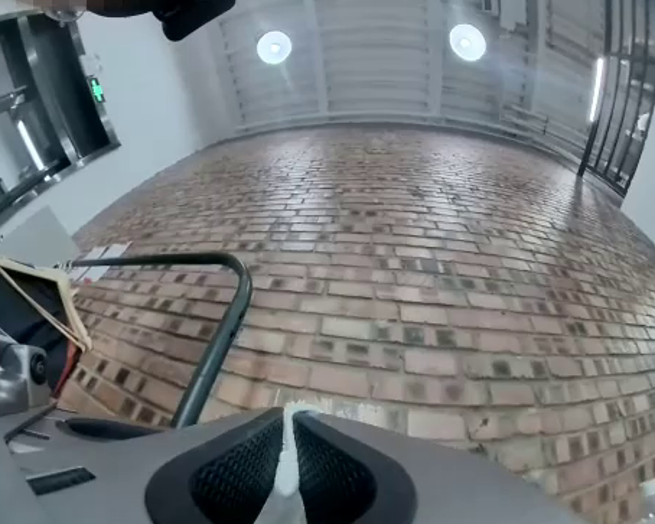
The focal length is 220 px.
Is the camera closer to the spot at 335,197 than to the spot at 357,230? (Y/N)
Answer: N
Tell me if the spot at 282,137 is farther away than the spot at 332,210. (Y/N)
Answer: Y
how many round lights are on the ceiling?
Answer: two round lights
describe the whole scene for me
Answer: The camera faces a broad brick wall that looks curved through the wide-angle lens, with a pale ceiling and bright lights above. On the left there's a white wall with a dark-framed opening and a small green lit sign, and below it a bent dark green tube beside a tan and black item. Dark vertical bars stand at the upper right, and a grey body with black textured parts fills the bottom edge.
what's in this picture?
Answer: A wide-angle view of a large brick wall under a white ceiling, with a curved dark green tube at the left and grey and black equipment along the bottom edge.
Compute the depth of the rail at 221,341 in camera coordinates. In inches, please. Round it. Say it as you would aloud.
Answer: nine inches
